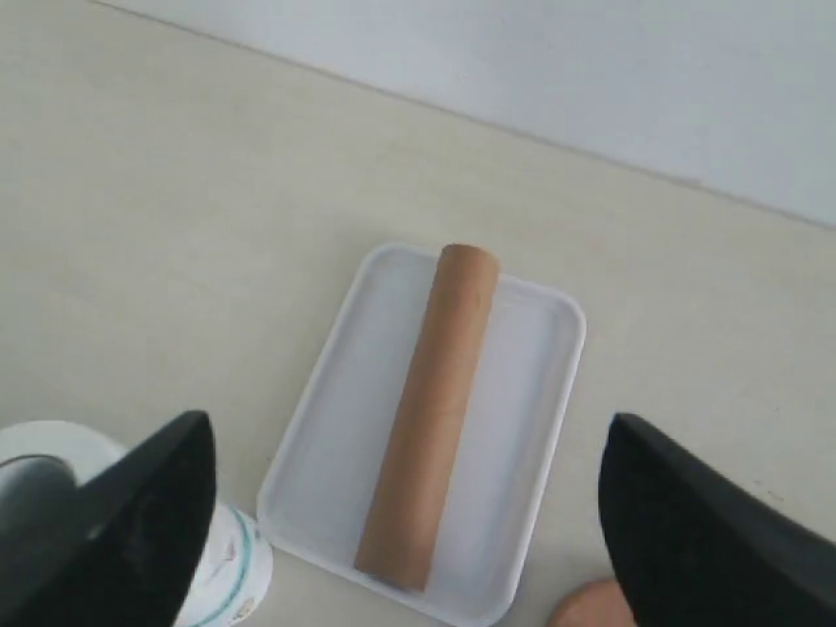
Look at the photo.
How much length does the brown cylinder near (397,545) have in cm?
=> 24.6 centimetres.
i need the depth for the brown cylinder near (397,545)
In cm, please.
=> 42.9 centimetres.
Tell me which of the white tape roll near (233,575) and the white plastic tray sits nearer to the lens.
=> The white tape roll.
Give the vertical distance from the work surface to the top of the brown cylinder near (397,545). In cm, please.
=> 5.7 centimetres.
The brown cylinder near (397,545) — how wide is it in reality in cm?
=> 4.8 centimetres.
